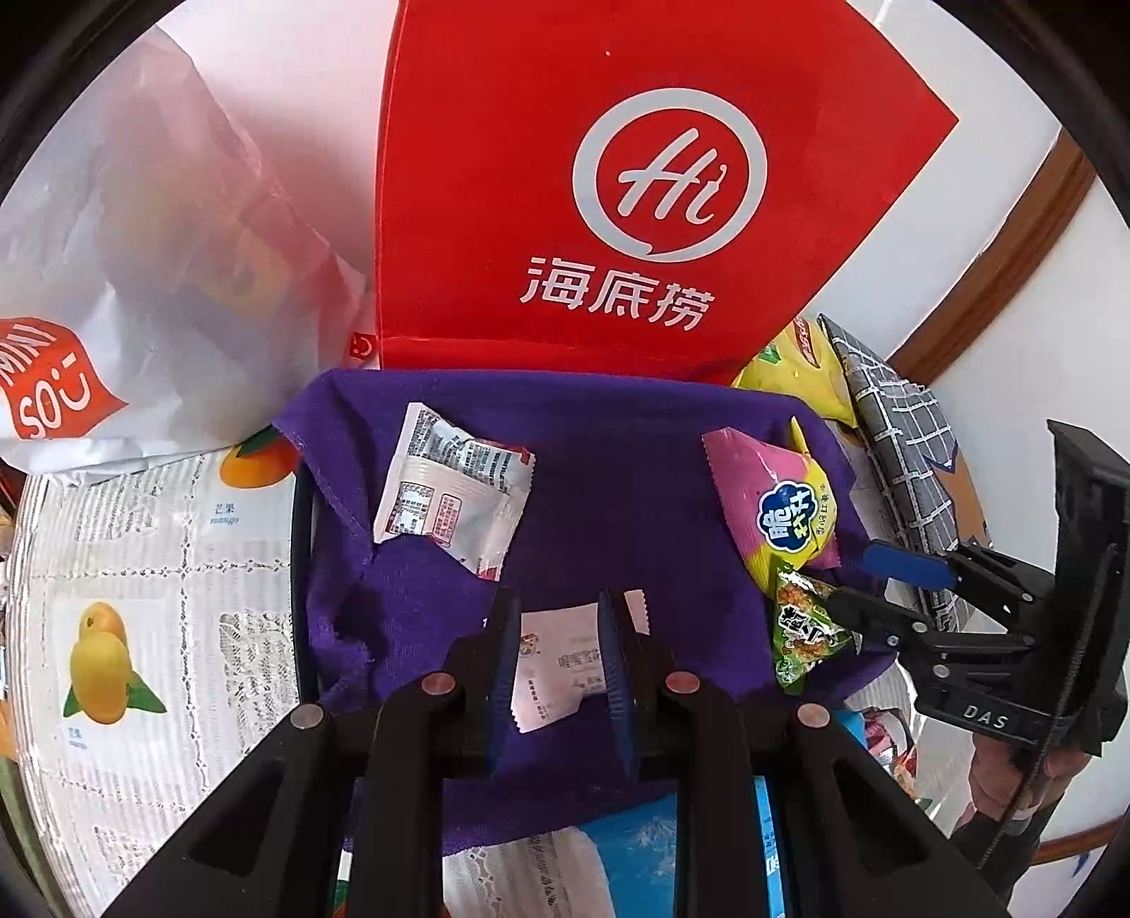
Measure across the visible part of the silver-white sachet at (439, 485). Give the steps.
True span ≈ 6.6 cm
Endpoints: (388, 468), (522, 514)
Span in the image = √((522 - 388)² + (514 - 468)²) = 142 px
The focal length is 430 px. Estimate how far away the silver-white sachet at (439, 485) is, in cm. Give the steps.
Distance = focal length · true span / span in the image = 430 · 6.6 / 142 = 20.0 cm
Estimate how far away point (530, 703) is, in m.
0.168
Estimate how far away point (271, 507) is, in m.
0.181
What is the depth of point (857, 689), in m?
0.188
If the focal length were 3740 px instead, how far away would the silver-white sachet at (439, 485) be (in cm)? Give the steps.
Distance = focal length · true span / span in the image = 3740 · 6.6 / 142 = 173.8 cm
